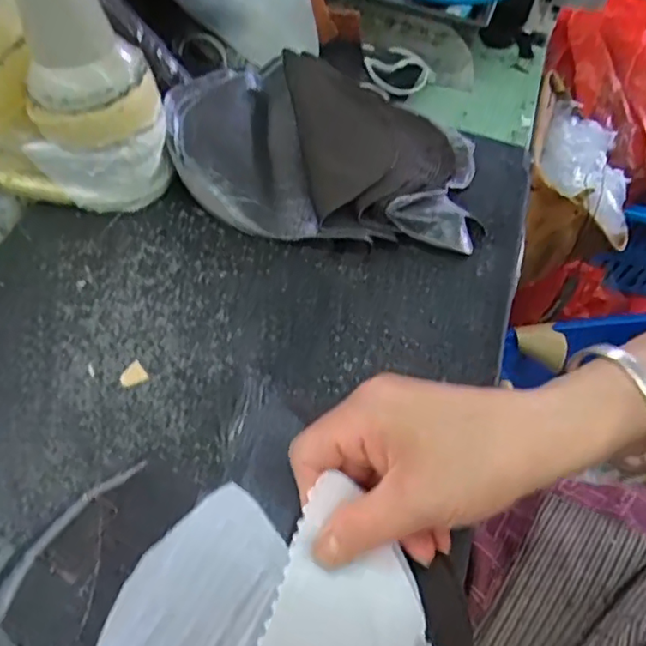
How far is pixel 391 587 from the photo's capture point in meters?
0.245

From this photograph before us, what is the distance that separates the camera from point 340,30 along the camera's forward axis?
0.496 metres

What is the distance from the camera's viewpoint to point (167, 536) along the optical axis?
25.3cm

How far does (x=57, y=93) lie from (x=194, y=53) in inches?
8.07

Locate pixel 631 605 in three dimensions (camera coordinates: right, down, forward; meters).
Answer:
(0.173, 0.158, 0.333)

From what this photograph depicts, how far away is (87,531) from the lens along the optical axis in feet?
0.827

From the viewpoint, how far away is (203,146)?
15.45 inches

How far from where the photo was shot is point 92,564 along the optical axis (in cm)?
24.3

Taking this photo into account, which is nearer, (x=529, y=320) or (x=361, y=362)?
(x=361, y=362)

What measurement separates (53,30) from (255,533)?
10.89 inches

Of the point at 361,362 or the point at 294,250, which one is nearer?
the point at 361,362

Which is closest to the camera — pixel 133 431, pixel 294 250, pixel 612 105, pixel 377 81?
pixel 133 431

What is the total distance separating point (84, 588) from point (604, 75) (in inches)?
27.55

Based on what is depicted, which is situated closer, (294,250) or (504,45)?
(294,250)

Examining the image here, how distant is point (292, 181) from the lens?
0.399 metres

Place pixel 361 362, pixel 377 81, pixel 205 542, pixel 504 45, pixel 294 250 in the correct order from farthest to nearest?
pixel 504 45
pixel 377 81
pixel 294 250
pixel 361 362
pixel 205 542

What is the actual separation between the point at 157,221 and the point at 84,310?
0.079 metres

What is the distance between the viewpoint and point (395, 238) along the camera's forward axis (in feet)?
1.234

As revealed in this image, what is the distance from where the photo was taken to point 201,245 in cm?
37.5

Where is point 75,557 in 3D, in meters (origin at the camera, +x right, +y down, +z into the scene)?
(-0.101, 0.096, 0.245)

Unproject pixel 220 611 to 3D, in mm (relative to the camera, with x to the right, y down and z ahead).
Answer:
(-40, 114, 235)

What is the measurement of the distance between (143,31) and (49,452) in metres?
0.300

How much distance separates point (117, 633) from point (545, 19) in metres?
0.638
